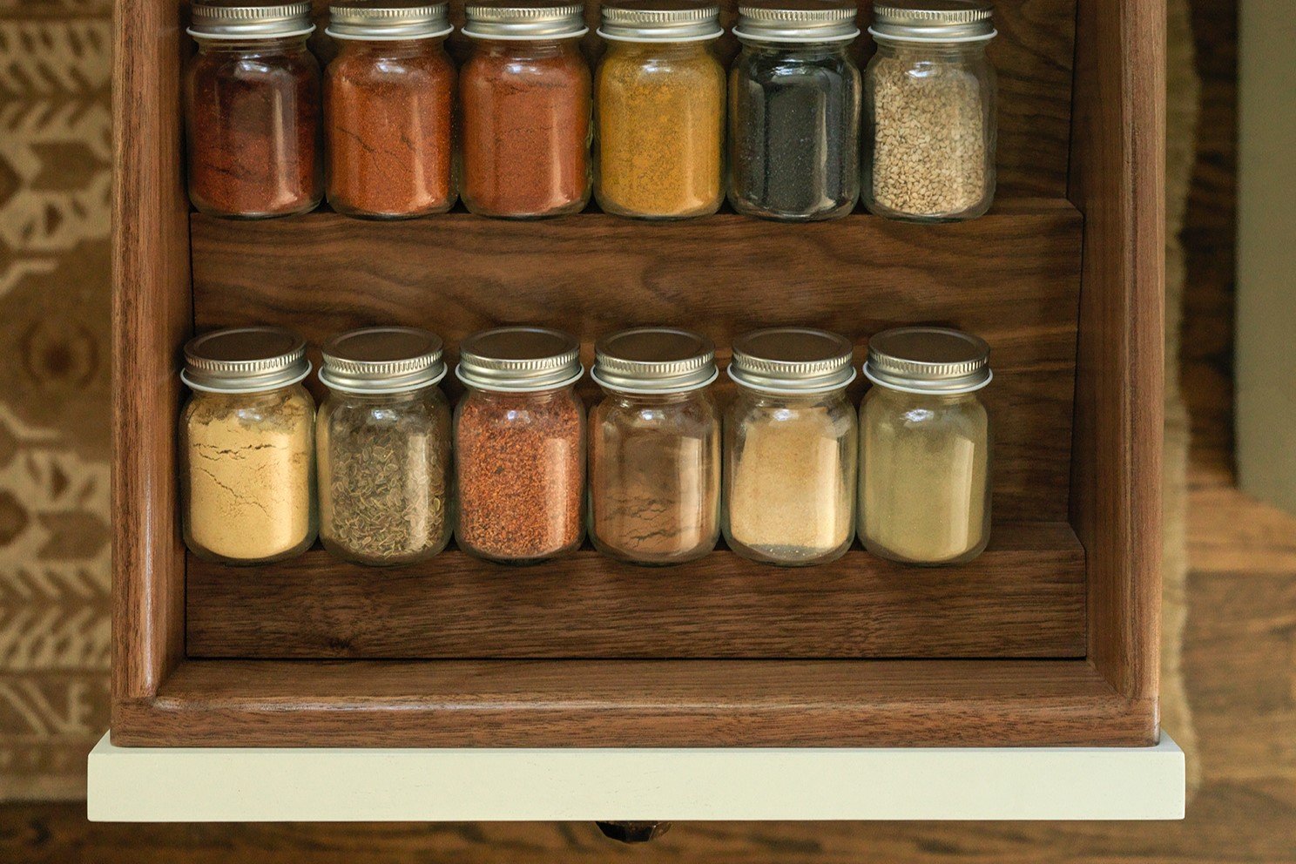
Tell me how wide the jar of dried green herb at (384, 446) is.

Roughly 5.1 centimeters.

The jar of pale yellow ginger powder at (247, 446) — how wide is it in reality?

Roughly 5.2 centimeters.

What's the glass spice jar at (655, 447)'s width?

Roughly 5.1 centimeters.

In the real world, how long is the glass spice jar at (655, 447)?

Roughly 9.3 centimeters.

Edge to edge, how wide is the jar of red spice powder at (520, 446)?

Roughly 5.0 centimeters.

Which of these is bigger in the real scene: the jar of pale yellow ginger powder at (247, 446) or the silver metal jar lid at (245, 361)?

The jar of pale yellow ginger powder.

